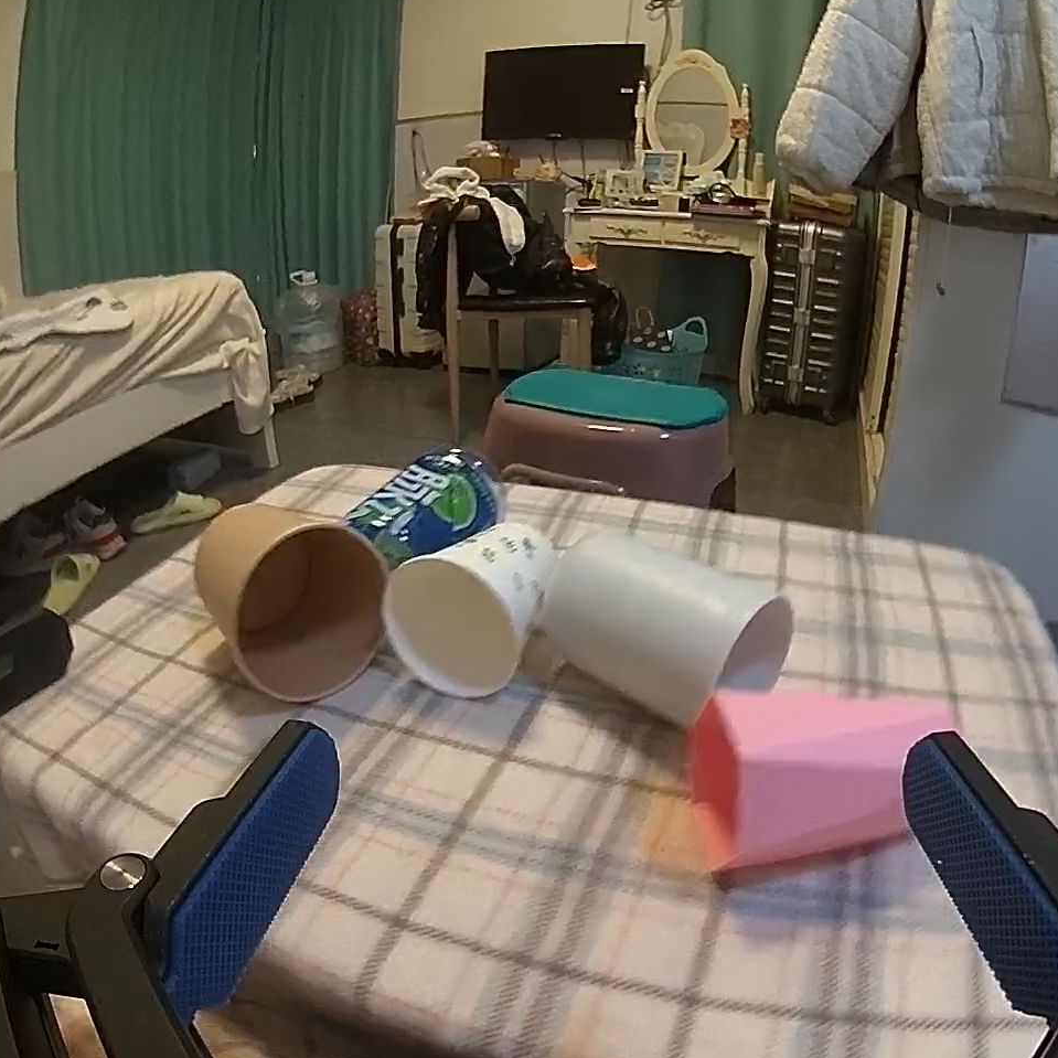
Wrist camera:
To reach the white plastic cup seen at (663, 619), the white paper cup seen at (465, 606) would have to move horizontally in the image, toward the right.
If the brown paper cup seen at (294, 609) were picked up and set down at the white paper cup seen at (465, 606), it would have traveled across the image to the right.
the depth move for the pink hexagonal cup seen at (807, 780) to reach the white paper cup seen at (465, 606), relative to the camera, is farther
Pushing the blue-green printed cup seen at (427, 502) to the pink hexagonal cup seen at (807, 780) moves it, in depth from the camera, closer
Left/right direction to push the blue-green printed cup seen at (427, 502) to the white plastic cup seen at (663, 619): right.
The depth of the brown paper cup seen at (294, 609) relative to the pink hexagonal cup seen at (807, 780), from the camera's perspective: farther.
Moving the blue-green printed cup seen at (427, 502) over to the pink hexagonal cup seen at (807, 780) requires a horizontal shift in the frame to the right.
